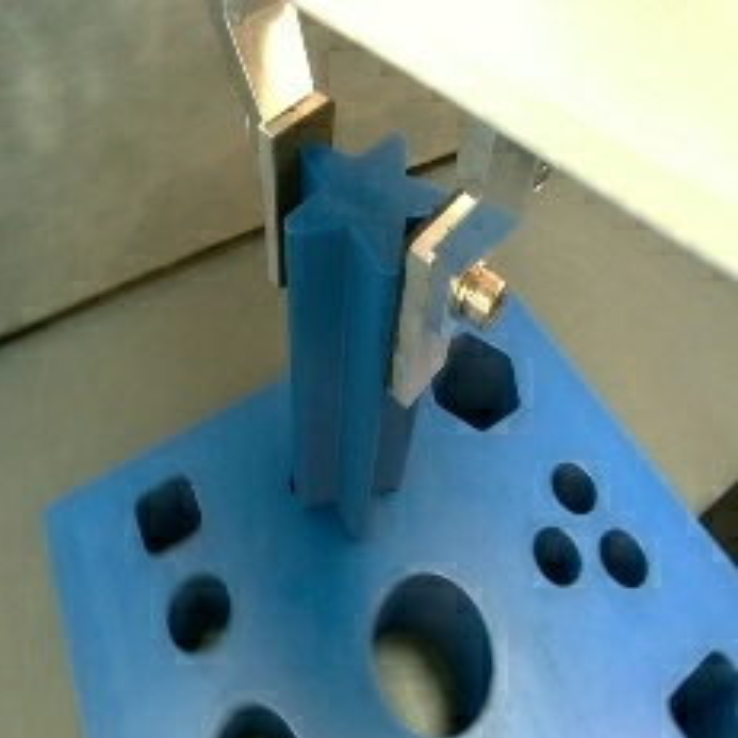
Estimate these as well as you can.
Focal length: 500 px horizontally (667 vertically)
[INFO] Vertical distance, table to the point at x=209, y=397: 0mm
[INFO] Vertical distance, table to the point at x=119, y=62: 77mm
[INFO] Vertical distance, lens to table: 225mm
